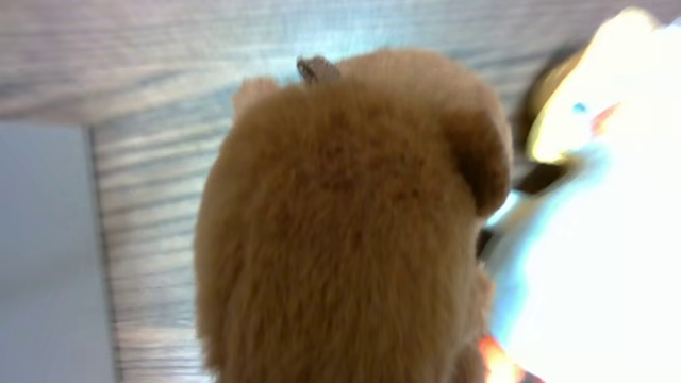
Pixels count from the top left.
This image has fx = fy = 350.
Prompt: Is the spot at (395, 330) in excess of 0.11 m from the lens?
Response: nope

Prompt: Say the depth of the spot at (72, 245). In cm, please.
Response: 13.9 cm

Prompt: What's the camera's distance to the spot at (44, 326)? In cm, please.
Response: 12.5 cm

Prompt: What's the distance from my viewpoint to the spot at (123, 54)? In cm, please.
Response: 15.4 cm

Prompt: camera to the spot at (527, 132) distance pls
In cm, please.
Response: 15.9 cm

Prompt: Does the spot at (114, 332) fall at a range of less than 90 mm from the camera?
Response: nope

